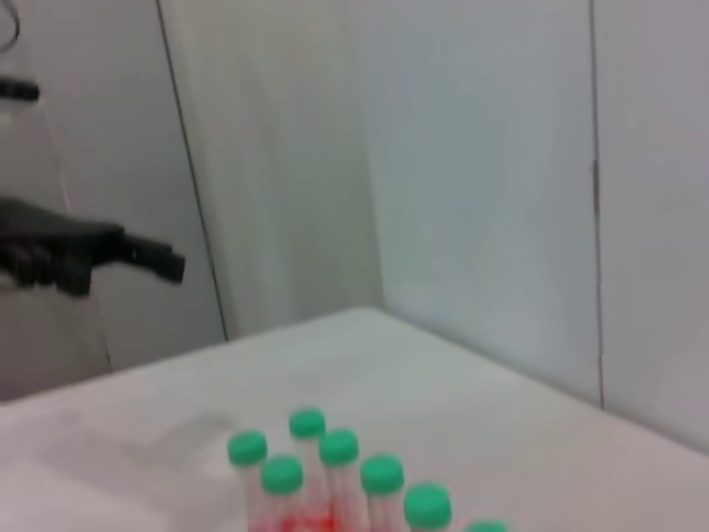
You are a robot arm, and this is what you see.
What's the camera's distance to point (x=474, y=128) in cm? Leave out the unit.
68.0
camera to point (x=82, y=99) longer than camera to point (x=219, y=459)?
yes
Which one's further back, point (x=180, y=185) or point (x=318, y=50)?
point (x=180, y=185)
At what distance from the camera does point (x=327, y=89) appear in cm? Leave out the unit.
113.9
